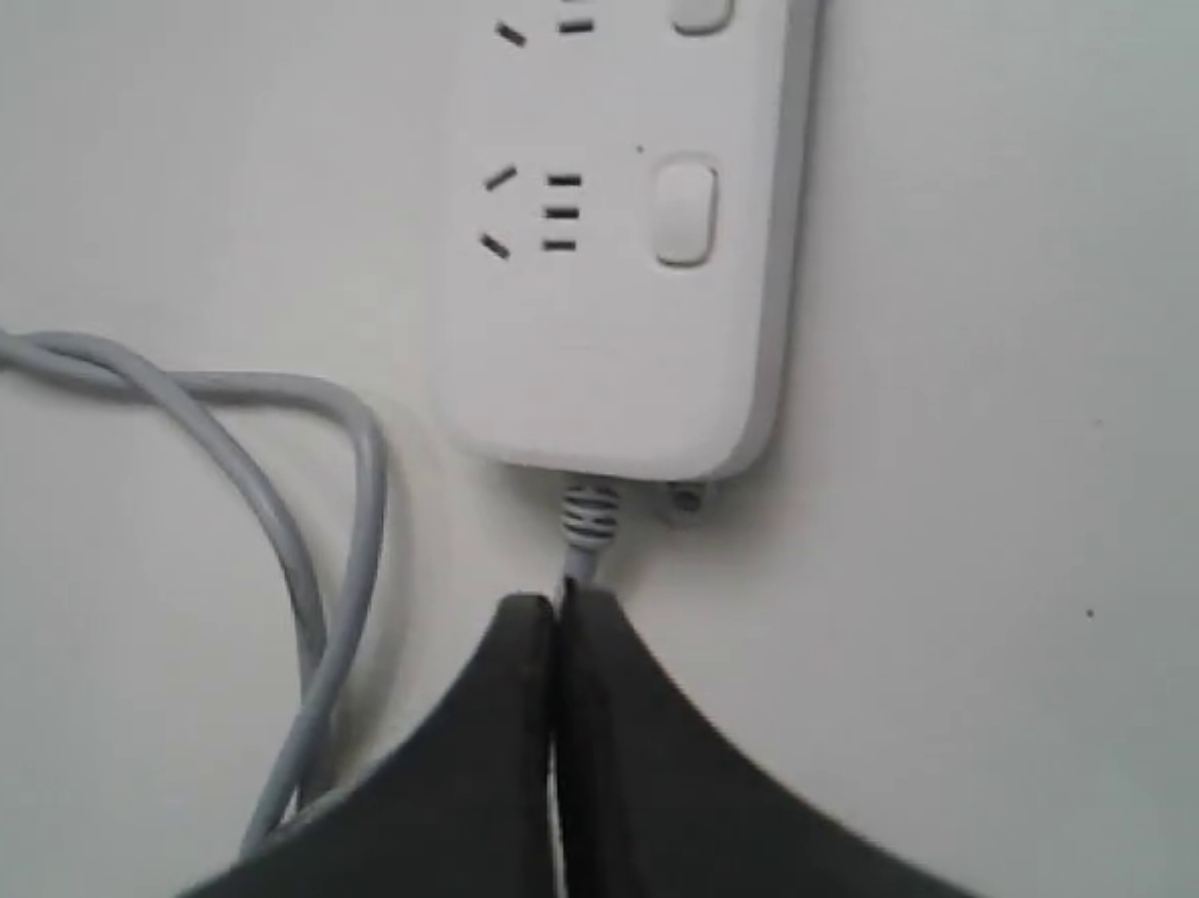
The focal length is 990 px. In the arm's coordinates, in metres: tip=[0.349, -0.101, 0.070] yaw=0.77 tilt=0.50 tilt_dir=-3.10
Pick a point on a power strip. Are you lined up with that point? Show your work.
Power strip: pixel (612, 301)
Spot straight below the gripper: (728, 578)
Error right in the image ≈ -0.017 m
Error up in the image ≈ 0.056 m
Image right, in the arm's axes = (cos(yaw), sin(yaw)) = (cos(0.77), sin(0.77)) = (0.718, 0.696)
Image up, in the arm's axes = (-sin(yaw), cos(yaw)) = (-0.696, 0.718)
Move = error right * image right + error up * image up = -0.017 * (0.718, 0.696) + 0.056 * (-0.696, 0.718) = (-0.051, 0.028) m
Target = tip + move = (0.349, -0.101) + (-0.051, 0.028) = (0.298, -0.073) m
Distance to move = sqrt((-0.051)^2 + 0.028^2) = 0.058 m
Lined up (within 0.02 m)? 0.058 >= 0.02, so no
